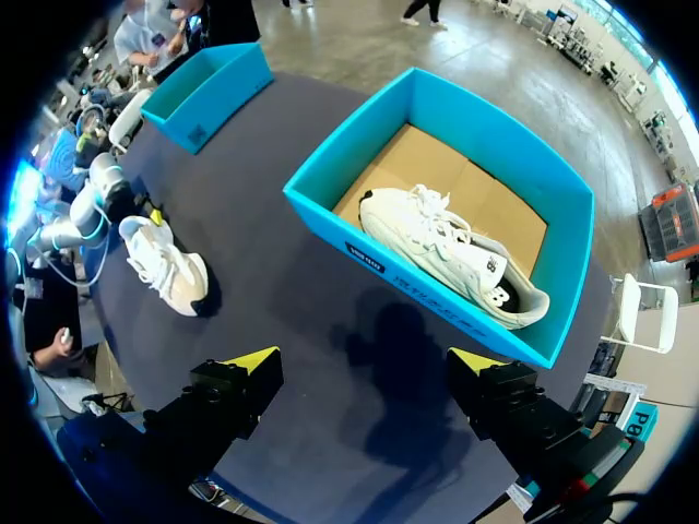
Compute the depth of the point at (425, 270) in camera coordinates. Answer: Approximately 0.276 metres.
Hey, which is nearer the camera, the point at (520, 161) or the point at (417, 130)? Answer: It's the point at (520, 161).
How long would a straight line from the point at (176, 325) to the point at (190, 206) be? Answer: My estimate is 0.253 metres.
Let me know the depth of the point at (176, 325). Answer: Depth: 0.337 metres.
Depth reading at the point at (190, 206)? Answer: Around 0.380 metres.
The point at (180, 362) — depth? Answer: The camera is 0.324 metres from the point at (180, 362).
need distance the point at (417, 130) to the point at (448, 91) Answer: About 0.122 metres apart.
